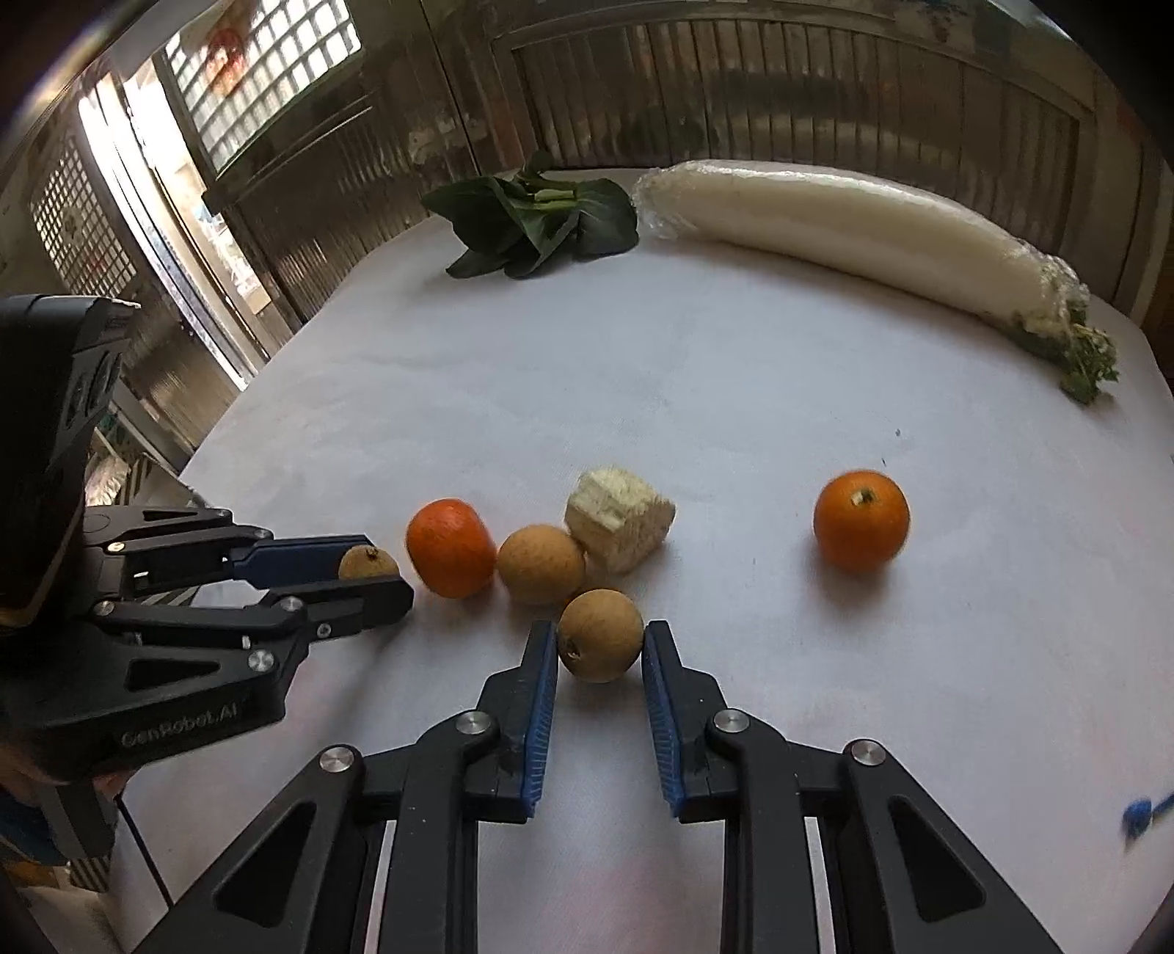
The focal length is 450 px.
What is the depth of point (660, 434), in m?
0.180
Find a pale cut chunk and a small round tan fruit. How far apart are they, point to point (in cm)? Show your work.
Pale cut chunk: pixel (617, 514), depth ≈ 13.2 cm
Small round tan fruit: pixel (601, 627), depth ≈ 11.5 cm
Difference across the image ≈ 3.0 cm
Depth difference = 13.2 - 11.5 = 1.7 cm
Distance = √(difference across the image² + depth difference²) = √(3.0² + 1.7²) = 3.4 cm
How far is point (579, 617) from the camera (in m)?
0.117
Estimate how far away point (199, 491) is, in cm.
25.5
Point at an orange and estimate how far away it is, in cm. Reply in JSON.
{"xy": [862, 511], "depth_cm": 11.4}
